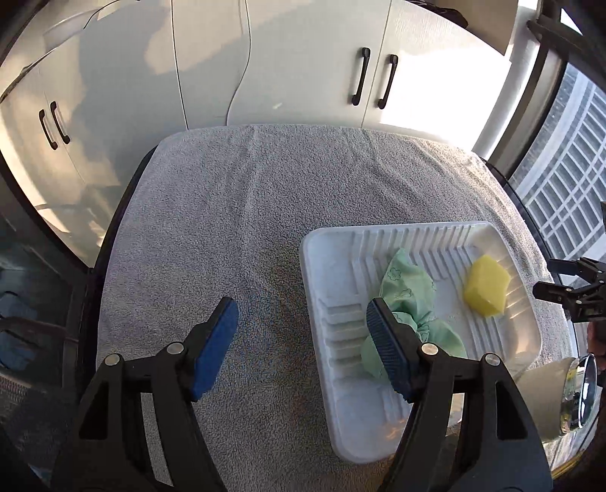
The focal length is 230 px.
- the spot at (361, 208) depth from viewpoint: 0.270 m.
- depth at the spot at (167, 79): 0.311 m.
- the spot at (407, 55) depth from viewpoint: 0.320 m.
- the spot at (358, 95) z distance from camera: 0.389 m.
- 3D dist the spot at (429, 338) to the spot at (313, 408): 0.105 m.
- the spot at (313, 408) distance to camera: 0.147 m.
